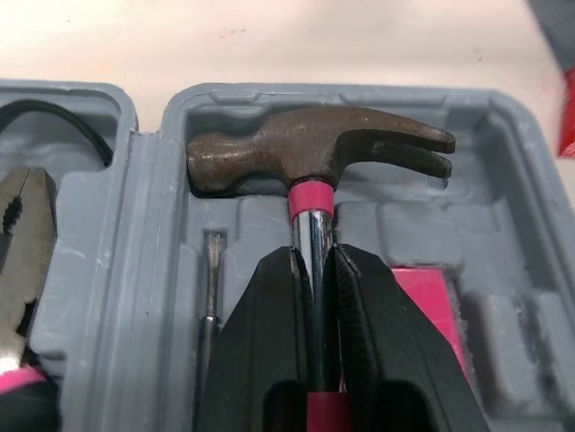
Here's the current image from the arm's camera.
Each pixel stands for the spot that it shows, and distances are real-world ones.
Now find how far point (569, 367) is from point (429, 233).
It's about 0.047 meters.
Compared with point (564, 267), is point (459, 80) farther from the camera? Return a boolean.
True
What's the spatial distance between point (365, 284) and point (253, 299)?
0.022 meters or so.
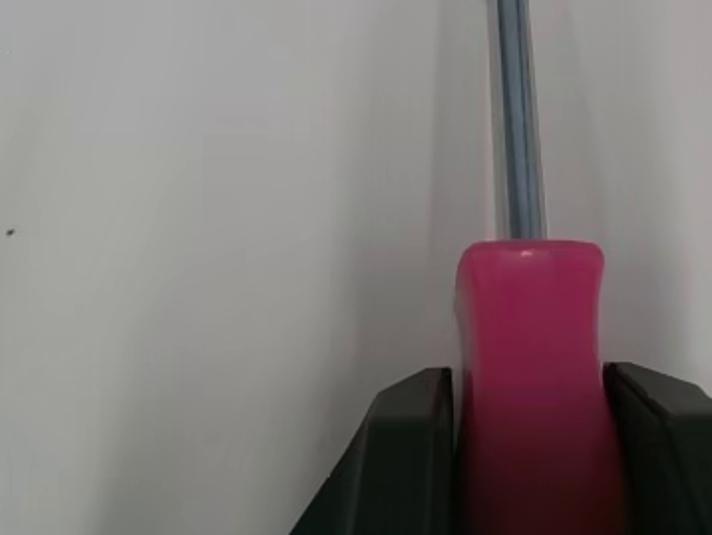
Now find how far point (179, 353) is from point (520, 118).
It's about 0.056 meters.
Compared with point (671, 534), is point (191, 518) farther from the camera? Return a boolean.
True
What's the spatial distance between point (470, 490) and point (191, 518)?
0.036 meters or so.
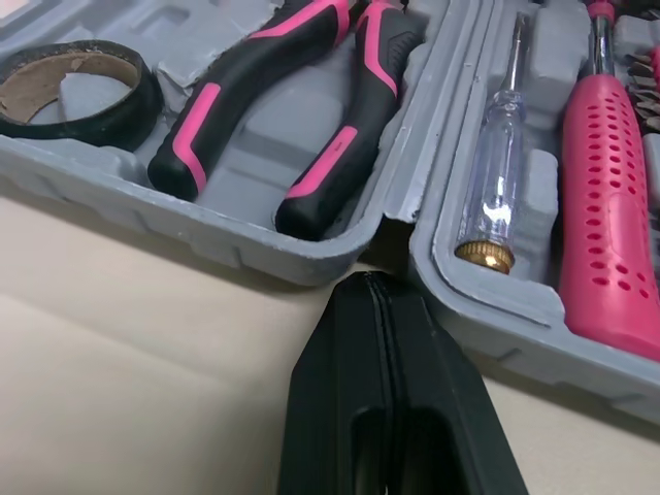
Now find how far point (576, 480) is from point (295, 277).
It's about 0.071 meters.
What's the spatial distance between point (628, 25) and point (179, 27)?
0.168 meters or so.
